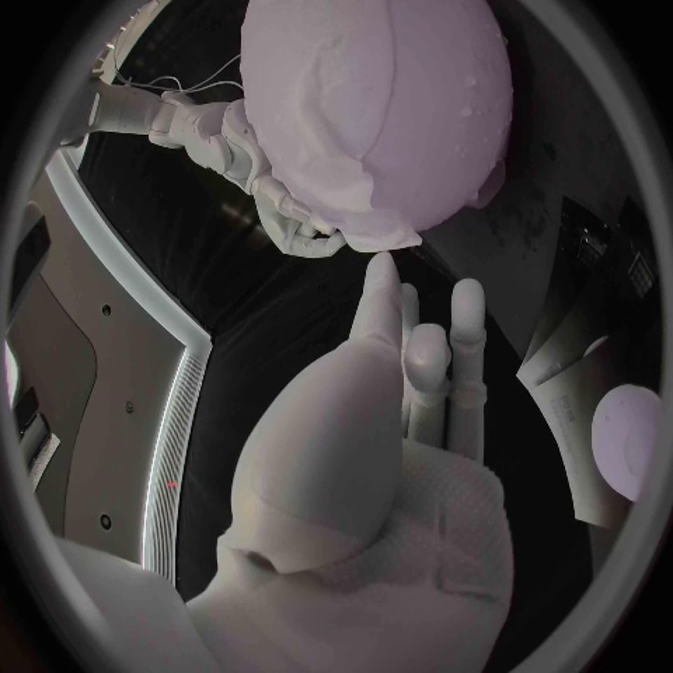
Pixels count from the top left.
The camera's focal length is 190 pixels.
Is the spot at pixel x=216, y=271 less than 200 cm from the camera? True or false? True
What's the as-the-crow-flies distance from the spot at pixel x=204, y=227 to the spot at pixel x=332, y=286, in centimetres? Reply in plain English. The distance of the spot at pixel x=204, y=227 from the spot at pixel x=332, y=286 is about 88.6 cm.
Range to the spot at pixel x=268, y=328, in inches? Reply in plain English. The spot at pixel x=268, y=328 has a depth from the camera of 39.1 in.
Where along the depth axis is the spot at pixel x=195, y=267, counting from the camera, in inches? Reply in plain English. The z-distance from the camera to the spot at pixel x=195, y=267 is 42.1 in.
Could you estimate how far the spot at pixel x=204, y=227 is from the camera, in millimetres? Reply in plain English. The distance between the lens and the spot at pixel x=204, y=227 is 926 mm.
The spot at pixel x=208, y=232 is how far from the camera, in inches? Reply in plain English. The camera sees the spot at pixel x=208, y=232 at a depth of 37.5 in.
